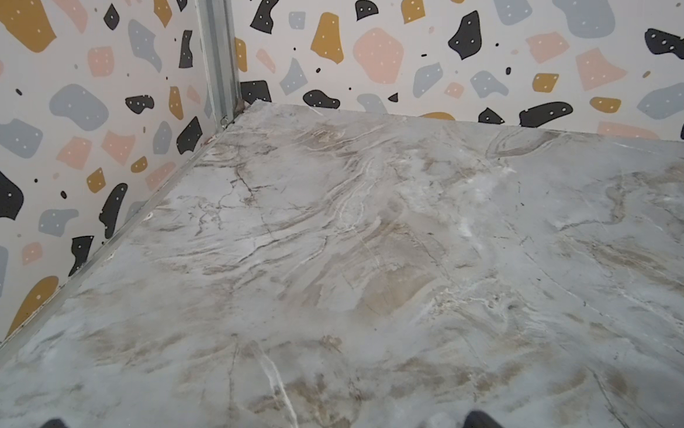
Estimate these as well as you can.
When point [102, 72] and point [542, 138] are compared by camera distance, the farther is point [542, 138].
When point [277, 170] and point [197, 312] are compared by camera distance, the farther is point [277, 170].
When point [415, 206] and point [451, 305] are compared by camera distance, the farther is point [415, 206].
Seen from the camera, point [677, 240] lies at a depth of 0.33 meters.
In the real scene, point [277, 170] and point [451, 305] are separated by 0.20 meters, point to point.
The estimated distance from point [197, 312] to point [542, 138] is 0.38 meters.
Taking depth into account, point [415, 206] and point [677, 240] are 0.18 meters apart.
